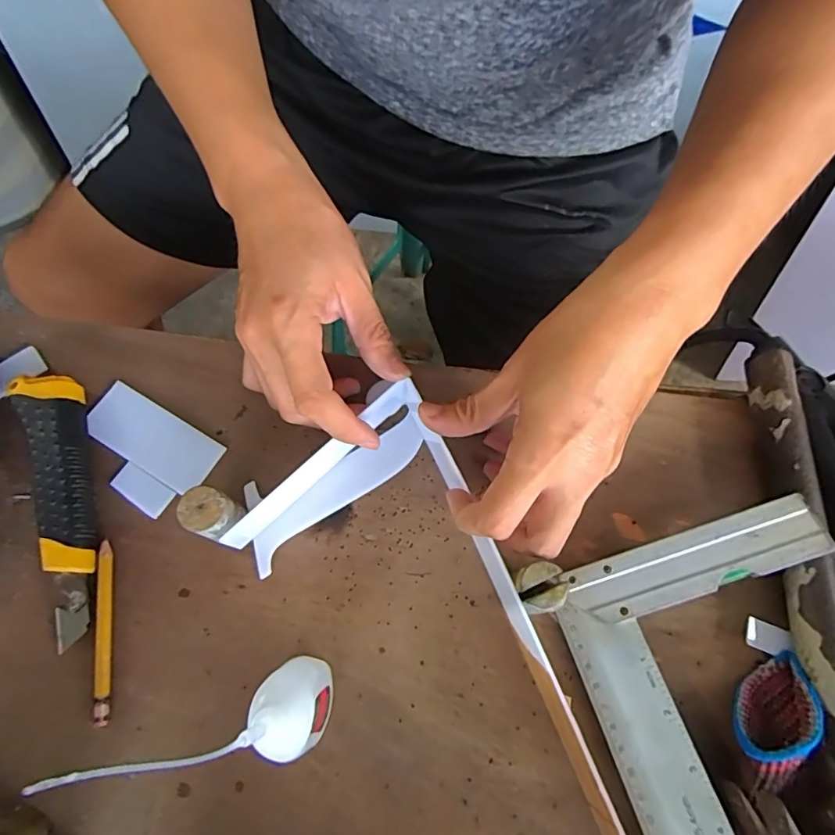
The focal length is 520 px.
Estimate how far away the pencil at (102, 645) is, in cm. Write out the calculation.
Edges: (105, 540), (101, 726)
Real size across the view ≈ 10.5 cm
Size in pixels = √((105 - 101)² + (726 - 540)²) = 186 px
Distance = focal length × real size / size in pixels = 520 × 10.5 / 186 = 29.4 cm
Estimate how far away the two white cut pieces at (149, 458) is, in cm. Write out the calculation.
Edges: (95, 404), (201, 484)
Real size across the view ≈ 8.6 cm
Size in pixels = √((201 - 95)² + (484 - 404)²) = 133 px
Distance = focal length × real size / size in pixels = 520 × 8.6 / 133 = 33.6 cm
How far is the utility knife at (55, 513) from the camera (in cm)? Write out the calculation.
Edges: (35, 377), (84, 634)
Real size across the view ≈ 15.8 cm
Size in pixels = √((84 - 35)² + (634 - 377)²) = 262 px
Distance = focal length × real size / size in pixels = 520 × 15.8 / 262 = 31.4 cm
